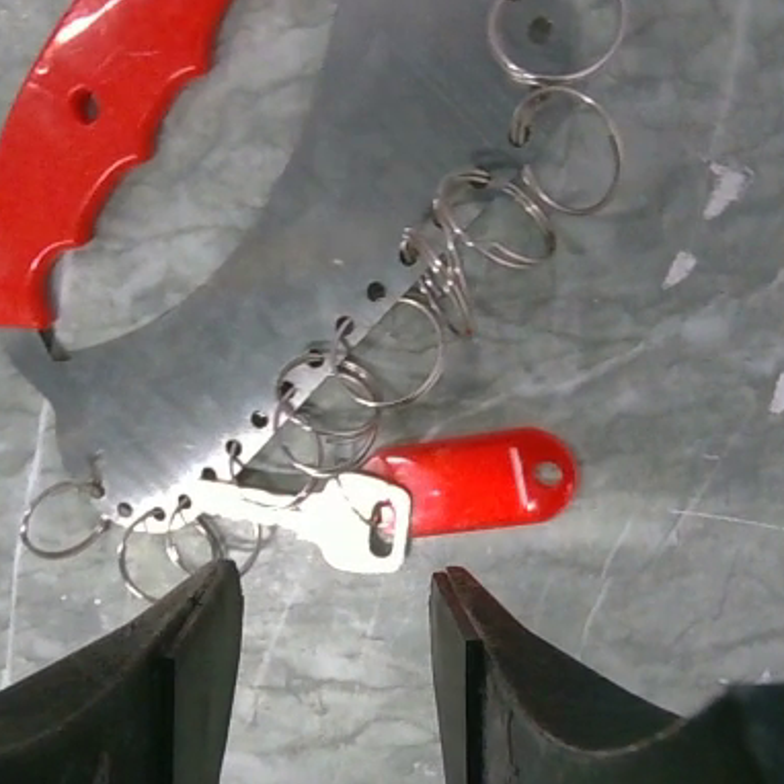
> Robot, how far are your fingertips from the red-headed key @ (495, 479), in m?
roughly 0.044 meters
